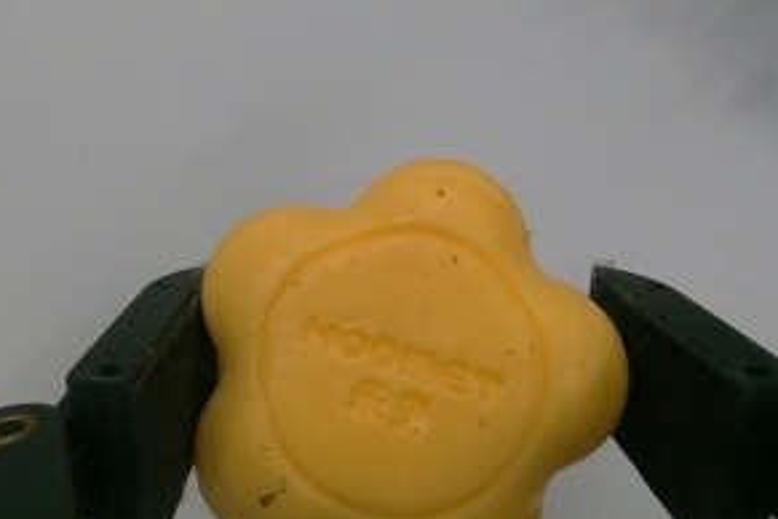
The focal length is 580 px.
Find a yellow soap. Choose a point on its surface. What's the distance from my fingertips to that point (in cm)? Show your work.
Where the fingertips would meet: pixel (389, 311), depth ~ 11.4 cm
Yellow soap: pixel (423, 383), depth ~ 7.2 cm
Ahead = object depth - fingertip depth = 7.2 - 11.4 = -4.2 cm
Right of the fingertips ~ 0.1 cm
Down from the fingertips ~ 0.6 cm
Straight-line distance = sqrt(ahead**2 + right**2 + down**2) = sqrt((-4.2)**2 + 0.1**2 + 0.6**2) = 4.2 cm
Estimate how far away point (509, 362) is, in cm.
7.1
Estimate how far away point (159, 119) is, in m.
0.24
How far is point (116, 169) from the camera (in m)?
0.23
